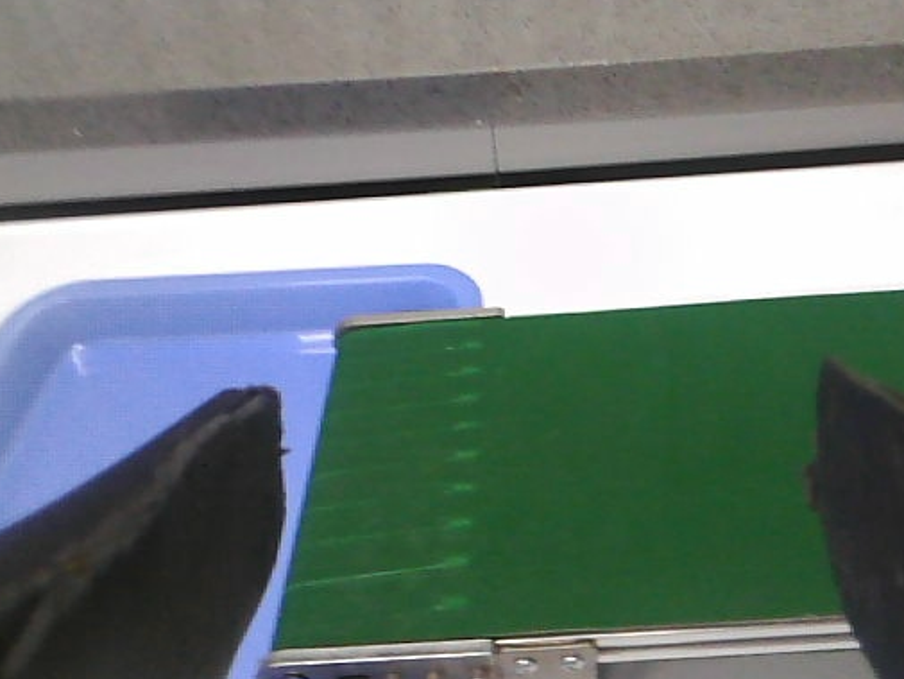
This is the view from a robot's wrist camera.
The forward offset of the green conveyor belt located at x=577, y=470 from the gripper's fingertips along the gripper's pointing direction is 19.1 cm.
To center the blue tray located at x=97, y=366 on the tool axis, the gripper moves 23.7 cm left and 16.0 cm down.
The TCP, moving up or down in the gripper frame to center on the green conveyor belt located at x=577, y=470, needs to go 13.0 cm down.
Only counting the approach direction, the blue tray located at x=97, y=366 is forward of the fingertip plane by 33.4 cm.
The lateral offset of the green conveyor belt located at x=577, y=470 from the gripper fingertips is 1.5 cm right.
